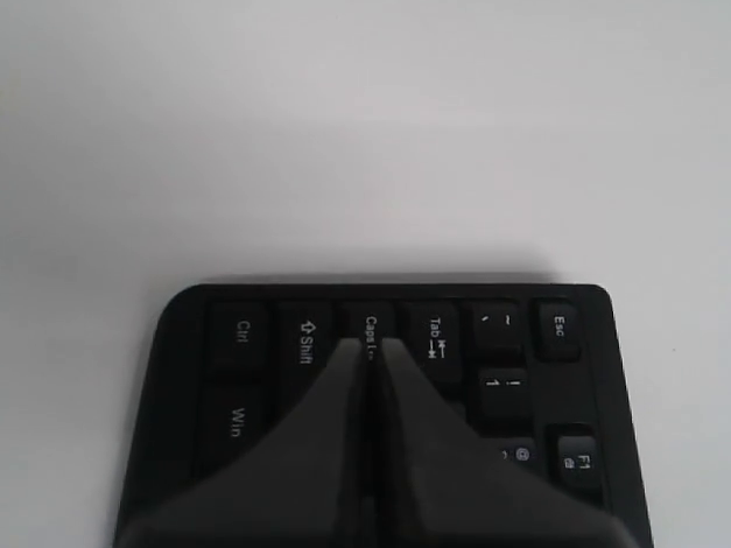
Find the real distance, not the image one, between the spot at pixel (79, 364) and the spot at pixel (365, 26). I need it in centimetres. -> 16.6 centimetres
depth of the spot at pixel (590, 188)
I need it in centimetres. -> 22.0 centimetres
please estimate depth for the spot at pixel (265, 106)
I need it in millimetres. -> 216 millimetres
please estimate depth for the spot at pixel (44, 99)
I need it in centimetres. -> 20.6 centimetres
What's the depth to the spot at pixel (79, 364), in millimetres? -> 178 millimetres
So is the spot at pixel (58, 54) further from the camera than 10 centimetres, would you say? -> yes
